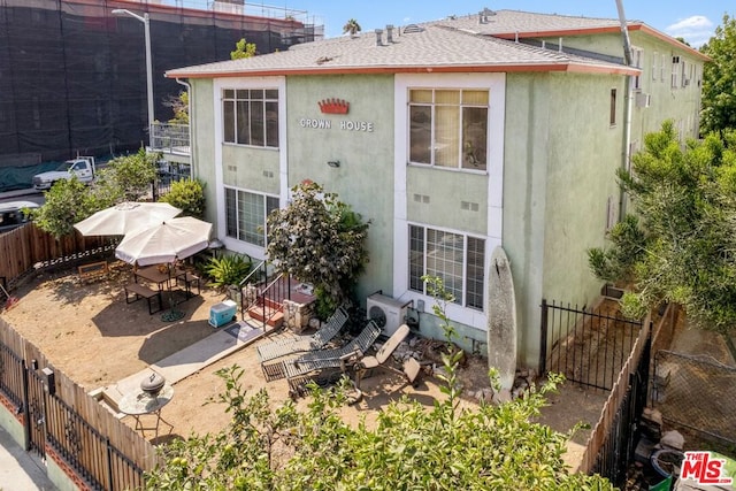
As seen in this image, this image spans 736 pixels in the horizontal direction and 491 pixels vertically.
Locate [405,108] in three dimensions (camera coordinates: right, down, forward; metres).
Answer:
(0.86, -3.16, 13.77)

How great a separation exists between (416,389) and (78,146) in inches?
1436

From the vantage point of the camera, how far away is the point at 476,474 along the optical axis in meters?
4.42

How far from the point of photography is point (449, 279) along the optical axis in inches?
541

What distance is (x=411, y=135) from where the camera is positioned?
13906mm

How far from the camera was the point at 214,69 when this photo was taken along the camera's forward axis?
1828 cm

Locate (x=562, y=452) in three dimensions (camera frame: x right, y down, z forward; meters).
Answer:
(1.61, 1.71, 4.93)

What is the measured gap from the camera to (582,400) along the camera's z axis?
1189 centimetres

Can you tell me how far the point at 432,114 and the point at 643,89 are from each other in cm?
1041

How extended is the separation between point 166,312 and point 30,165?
27.8 m

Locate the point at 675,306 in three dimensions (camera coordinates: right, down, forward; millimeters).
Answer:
(8630, 1710, 16734)

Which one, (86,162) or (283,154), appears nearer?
(283,154)

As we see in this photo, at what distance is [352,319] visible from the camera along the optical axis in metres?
15.1

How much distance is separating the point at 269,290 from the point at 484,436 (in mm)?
12566

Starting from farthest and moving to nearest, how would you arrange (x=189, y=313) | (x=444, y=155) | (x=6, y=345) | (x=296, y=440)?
(x=189, y=313)
(x=444, y=155)
(x=6, y=345)
(x=296, y=440)

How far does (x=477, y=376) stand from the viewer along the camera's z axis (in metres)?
12.7

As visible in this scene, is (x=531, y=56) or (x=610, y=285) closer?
(x=531, y=56)

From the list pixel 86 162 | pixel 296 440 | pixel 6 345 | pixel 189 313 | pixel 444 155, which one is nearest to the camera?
pixel 296 440

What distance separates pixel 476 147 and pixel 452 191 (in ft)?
3.59

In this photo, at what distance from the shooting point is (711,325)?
356 inches

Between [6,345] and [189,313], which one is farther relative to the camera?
[189,313]

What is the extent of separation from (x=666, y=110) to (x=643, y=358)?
16.6 metres

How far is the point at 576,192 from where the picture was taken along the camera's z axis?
44.7 feet
